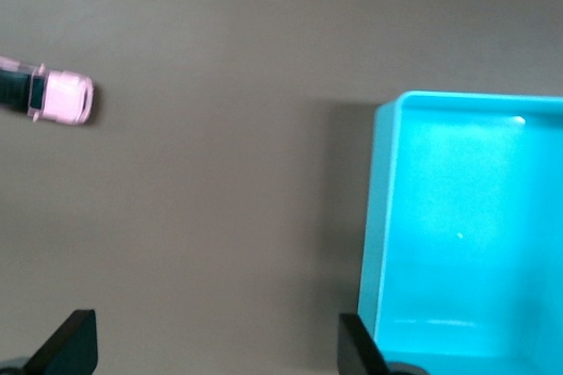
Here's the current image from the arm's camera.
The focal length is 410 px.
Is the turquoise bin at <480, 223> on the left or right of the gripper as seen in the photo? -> right
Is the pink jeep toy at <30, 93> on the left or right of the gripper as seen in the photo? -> left
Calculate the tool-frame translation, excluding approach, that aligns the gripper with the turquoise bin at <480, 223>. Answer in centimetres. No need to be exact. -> 29 centimetres to the right; 4 centimetres down
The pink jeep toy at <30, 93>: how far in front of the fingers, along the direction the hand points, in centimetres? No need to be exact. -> approx. 29 centimetres
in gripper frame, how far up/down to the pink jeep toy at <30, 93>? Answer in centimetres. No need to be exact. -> 11 centimetres up
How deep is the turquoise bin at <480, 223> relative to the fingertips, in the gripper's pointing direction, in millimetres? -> approx. 311 millimetres
